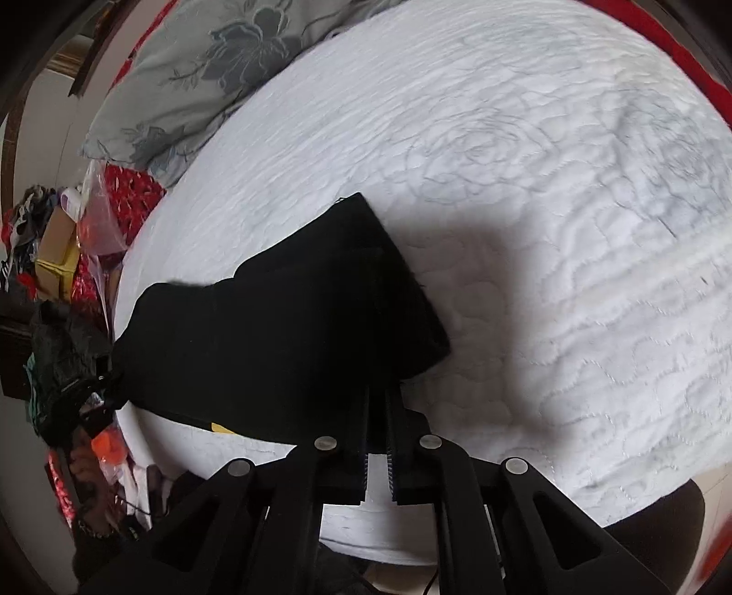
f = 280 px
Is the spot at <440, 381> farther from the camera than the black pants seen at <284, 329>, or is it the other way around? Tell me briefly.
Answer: My answer is the black pants seen at <284, 329>.
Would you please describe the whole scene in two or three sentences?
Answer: A piece of black clothing lies folded on a bed with a white stitched cover, and the jaws of a gripper come in from the bottom. A grey pillow with a darker flower pattern is at the top left. Beyond the left side of the bed there is a clutter of bags, a box and red items, and a person's hand is visible at the lower left.
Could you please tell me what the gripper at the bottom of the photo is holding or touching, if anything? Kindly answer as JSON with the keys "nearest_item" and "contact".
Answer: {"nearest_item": "black folded fabric", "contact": "unclear"}
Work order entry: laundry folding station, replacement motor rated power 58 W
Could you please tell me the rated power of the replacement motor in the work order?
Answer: 58 W
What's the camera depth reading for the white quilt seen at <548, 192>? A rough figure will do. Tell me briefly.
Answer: Estimated at 10 centimeters.
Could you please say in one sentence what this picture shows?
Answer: A dark gripper reaches over a folded black garment lying on a white quilted bed cover.
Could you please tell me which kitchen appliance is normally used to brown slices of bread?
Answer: A toaster
